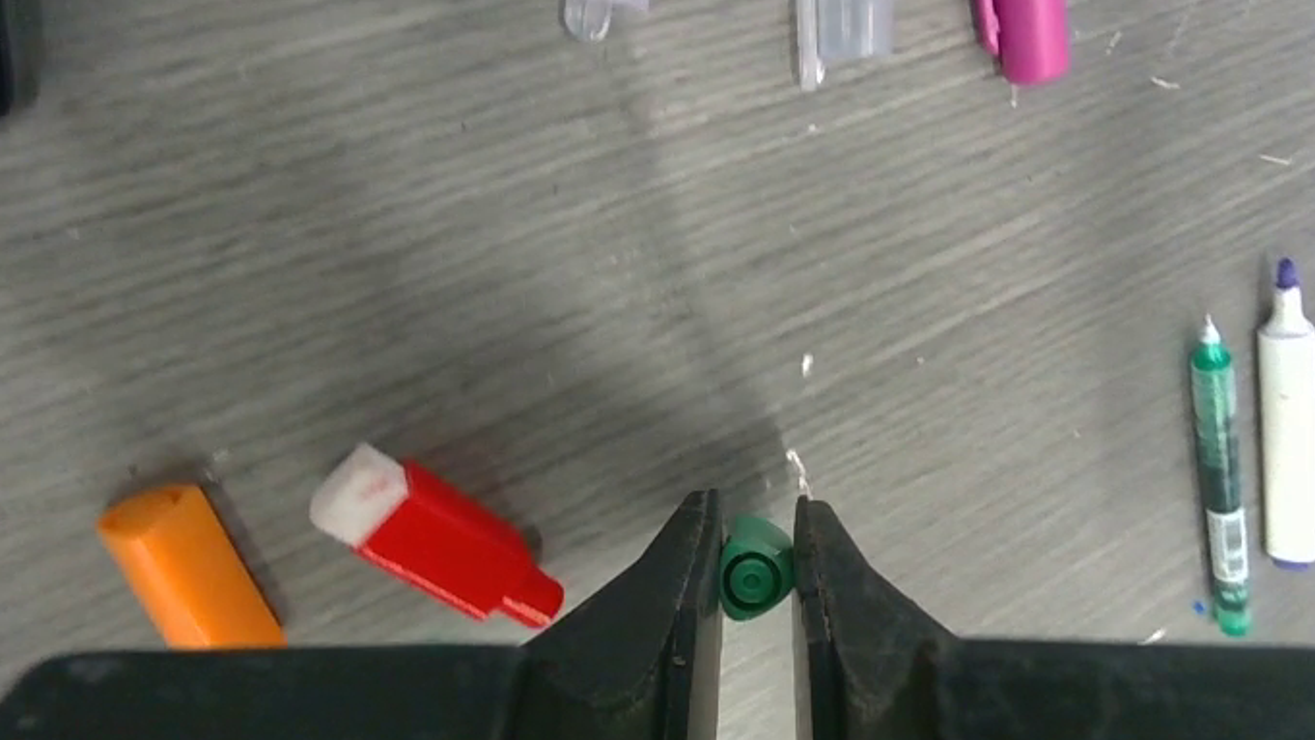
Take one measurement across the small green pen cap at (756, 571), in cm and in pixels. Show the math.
True size ≈ 1.6 cm
Edges: (756, 516), (756, 615)
Size in pixels = 615 - 516 = 99 px
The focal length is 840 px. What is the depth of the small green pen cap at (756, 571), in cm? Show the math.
Depth = focal length · true size / size in pixels = 840 · 1.6 / 99 = 13.6 cm
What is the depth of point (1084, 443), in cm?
20.1
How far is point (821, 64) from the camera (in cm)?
13.0
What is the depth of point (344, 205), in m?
0.109
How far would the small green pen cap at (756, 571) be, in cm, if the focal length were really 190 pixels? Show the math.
Depth = focal length · true size / size in pixels = 190 · 1.6 / 99 = 3.1 cm
